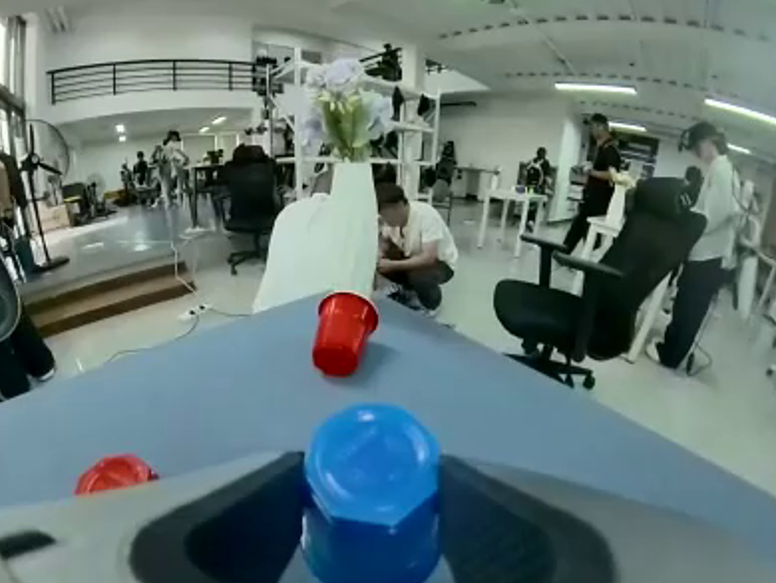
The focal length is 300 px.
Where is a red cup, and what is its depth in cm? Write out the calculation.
Pixel: (347, 319)
Opposite edges: (339, 374), (351, 293)
Apparent size = √((351 − 339)² + (374 − 293)²) = 82 px
True size ≈ 9.2 cm
Distance = focal length × true size ÷ apparent size = 300 × 9.2 ÷ 82 = 33.7 cm
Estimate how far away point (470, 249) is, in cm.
362.6
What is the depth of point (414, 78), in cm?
340.1
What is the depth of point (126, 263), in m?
2.217
